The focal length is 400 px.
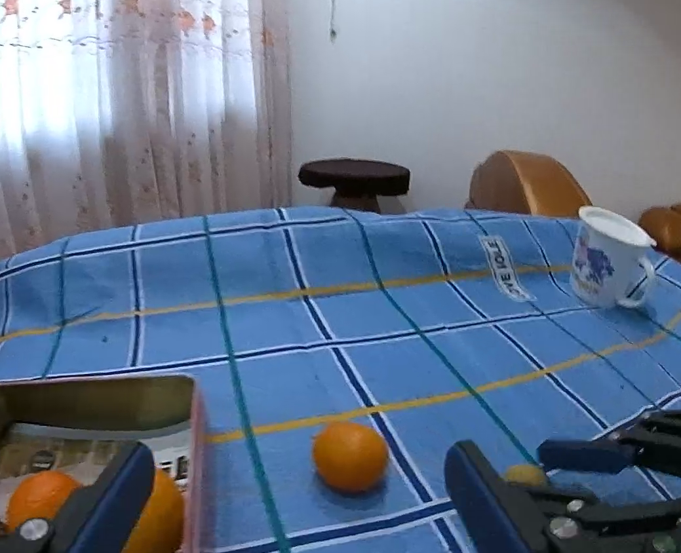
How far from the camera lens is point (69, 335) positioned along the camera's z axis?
0.967 feet

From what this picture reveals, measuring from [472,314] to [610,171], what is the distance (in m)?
2.581

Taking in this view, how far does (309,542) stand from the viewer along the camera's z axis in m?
0.156

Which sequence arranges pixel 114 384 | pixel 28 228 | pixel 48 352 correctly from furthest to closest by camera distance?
pixel 28 228 > pixel 48 352 > pixel 114 384

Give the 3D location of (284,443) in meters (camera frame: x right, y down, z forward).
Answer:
(-0.031, 0.095, 0.213)

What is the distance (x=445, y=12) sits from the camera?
6.657 ft

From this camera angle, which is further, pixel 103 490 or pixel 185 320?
pixel 185 320

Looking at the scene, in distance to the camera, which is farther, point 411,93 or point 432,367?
point 411,93

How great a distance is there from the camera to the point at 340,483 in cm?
17.8

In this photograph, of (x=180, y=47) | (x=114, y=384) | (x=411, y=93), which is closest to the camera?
(x=114, y=384)

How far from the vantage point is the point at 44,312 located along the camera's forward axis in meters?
0.311

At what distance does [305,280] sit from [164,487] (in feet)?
0.875

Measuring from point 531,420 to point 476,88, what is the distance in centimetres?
244.1

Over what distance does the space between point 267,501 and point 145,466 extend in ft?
0.347

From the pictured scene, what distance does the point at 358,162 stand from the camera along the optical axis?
231.7cm

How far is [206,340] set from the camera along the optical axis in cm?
30.3

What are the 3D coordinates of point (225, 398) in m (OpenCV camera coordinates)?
(-0.075, 0.079, 0.245)

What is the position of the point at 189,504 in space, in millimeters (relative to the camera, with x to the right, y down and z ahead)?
(-56, 85, 125)

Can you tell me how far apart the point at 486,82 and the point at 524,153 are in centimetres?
100.5

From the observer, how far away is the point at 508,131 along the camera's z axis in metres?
2.248

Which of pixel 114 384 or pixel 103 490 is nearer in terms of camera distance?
pixel 103 490

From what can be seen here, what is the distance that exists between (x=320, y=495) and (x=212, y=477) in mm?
58

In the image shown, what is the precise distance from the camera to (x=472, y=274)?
0.423 meters
